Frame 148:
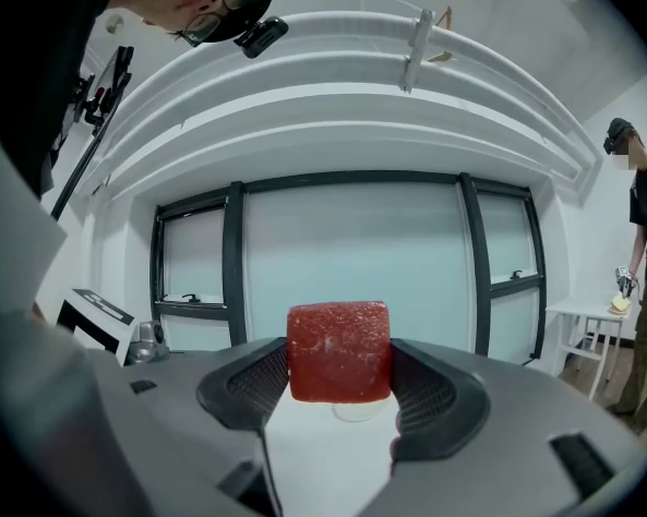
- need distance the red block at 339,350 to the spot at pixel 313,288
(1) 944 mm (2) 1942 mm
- (1) 944 mm
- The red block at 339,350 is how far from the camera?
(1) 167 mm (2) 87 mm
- (2) 87 mm
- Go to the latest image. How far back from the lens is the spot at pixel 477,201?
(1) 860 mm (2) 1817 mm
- (1) 860 mm
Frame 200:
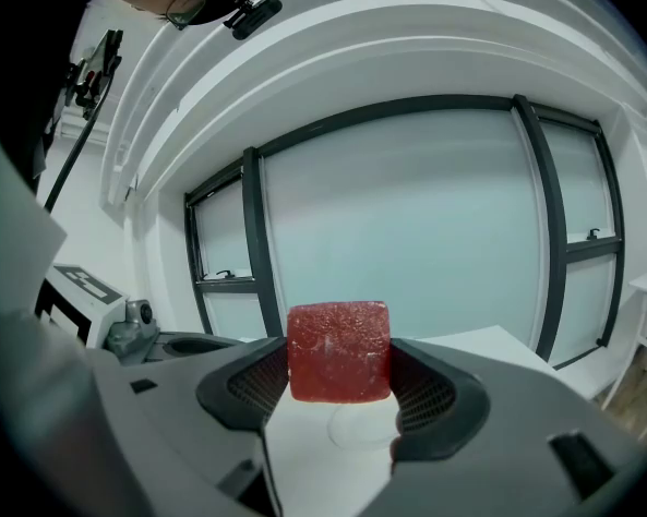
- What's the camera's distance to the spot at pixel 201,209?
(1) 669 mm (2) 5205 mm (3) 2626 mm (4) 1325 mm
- (4) 1325 mm
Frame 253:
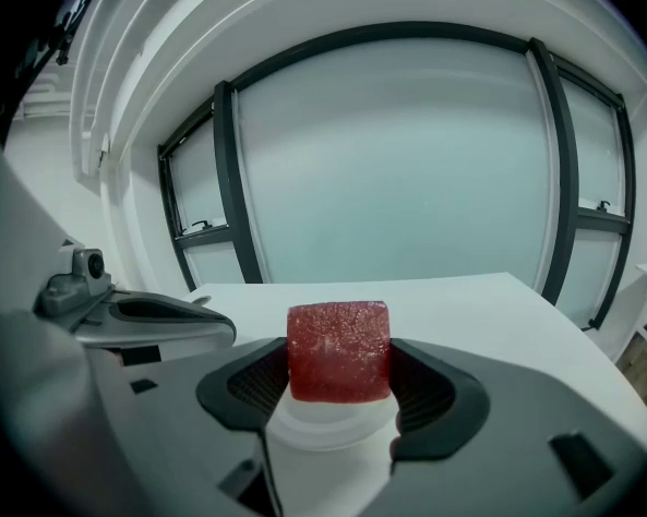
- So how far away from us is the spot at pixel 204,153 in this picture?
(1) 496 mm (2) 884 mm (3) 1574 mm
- (2) 884 mm
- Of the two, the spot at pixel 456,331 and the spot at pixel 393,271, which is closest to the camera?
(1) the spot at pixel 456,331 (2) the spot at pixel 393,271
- (1) the spot at pixel 456,331
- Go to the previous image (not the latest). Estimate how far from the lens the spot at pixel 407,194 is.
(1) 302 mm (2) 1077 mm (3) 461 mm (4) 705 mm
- (4) 705 mm
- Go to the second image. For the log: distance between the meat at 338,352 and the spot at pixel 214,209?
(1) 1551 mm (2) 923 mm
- (1) 1551 mm
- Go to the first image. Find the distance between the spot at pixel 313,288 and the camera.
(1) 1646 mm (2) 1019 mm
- (2) 1019 mm
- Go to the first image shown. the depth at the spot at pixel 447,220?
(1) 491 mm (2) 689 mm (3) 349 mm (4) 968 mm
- (4) 968 mm
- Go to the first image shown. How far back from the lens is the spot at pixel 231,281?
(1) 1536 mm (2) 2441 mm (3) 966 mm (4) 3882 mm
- (3) 966 mm
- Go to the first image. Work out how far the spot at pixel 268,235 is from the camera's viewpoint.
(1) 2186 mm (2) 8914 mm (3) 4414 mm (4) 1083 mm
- (4) 1083 mm
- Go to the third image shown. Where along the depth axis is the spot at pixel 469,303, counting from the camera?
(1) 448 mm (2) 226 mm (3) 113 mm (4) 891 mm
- (2) 226 mm
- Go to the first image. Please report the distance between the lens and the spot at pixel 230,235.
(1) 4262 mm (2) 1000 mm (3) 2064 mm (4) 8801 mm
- (2) 1000 mm
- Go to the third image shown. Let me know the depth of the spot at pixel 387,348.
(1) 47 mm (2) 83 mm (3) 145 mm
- (2) 83 mm
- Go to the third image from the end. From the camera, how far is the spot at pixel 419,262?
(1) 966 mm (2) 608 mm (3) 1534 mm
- (1) 966 mm
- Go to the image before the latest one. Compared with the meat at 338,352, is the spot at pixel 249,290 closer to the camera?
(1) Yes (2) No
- (2) No
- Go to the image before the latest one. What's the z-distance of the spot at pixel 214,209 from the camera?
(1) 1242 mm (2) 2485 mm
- (1) 1242 mm
